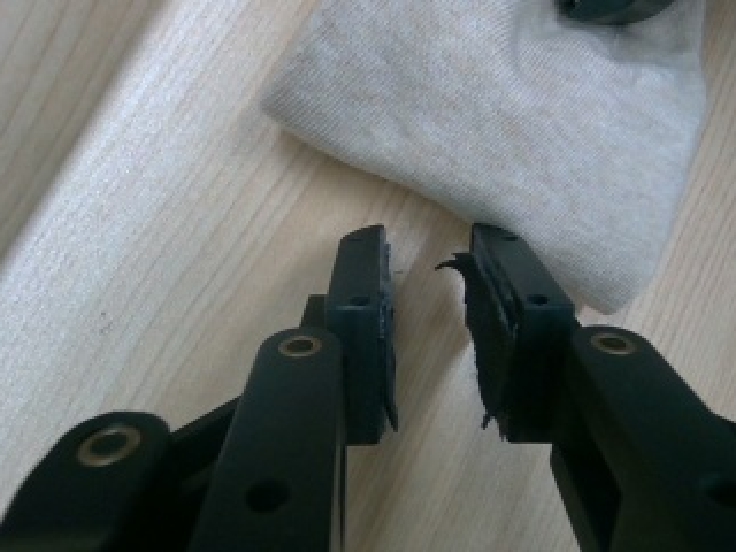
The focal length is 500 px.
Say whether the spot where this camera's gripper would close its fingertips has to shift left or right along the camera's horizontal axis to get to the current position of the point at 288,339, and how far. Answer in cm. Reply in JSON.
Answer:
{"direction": "left", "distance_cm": 2.7}

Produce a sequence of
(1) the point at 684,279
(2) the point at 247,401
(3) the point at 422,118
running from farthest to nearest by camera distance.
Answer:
(1) the point at 684,279 → (3) the point at 422,118 → (2) the point at 247,401

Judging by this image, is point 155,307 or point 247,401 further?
point 155,307

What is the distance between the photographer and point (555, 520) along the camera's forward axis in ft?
0.364

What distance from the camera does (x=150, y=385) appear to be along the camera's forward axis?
0.104 meters

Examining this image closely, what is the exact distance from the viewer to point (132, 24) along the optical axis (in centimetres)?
10.9

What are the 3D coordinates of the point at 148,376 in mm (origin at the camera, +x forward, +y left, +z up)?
(104, 45, -20)

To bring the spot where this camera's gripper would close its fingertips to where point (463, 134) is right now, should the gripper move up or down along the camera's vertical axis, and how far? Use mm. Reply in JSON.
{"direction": "up", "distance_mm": 34}

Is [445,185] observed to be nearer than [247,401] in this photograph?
No

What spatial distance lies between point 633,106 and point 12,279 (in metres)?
0.130

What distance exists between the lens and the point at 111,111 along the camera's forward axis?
10.7 centimetres

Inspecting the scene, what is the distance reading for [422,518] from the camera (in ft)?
0.353

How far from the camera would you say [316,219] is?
4.35 inches

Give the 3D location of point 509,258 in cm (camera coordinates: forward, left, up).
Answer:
(8.4, -2.4, 0.3)

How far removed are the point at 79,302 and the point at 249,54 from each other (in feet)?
0.210

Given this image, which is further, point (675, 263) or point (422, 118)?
point (675, 263)

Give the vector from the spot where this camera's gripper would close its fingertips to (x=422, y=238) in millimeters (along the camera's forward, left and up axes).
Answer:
(0, 3, 16)

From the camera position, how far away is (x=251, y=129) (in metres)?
0.110

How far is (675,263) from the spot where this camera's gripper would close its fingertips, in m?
0.062

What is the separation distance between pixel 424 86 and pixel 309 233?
3.9 cm

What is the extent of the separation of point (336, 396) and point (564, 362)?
1.40 inches

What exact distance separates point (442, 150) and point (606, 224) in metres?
0.037

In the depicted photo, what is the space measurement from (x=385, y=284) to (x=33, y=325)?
2.81 inches

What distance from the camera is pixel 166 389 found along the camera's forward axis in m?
0.104

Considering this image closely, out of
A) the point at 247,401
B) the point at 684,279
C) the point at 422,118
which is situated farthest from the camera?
the point at 684,279

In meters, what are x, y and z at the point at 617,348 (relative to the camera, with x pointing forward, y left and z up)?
(0.070, -0.036, -0.010)

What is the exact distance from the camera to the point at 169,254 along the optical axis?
106 mm
